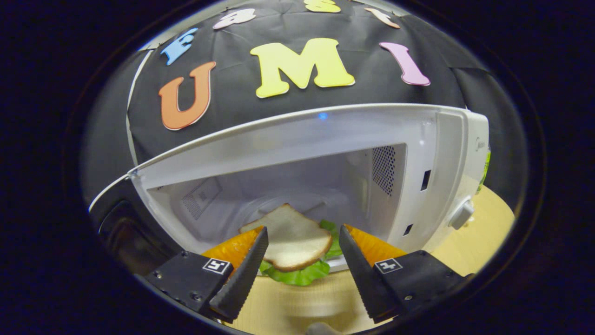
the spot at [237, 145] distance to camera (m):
0.090
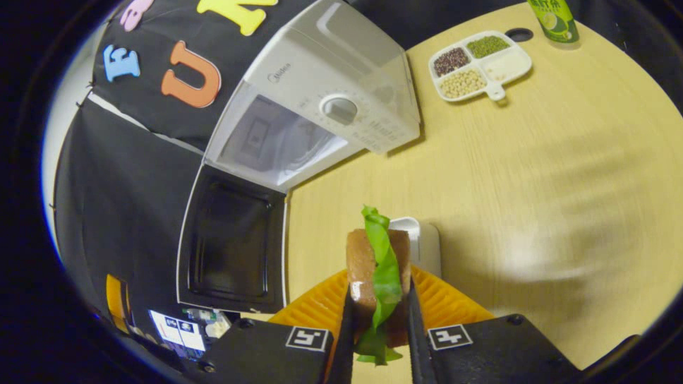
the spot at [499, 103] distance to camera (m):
0.227
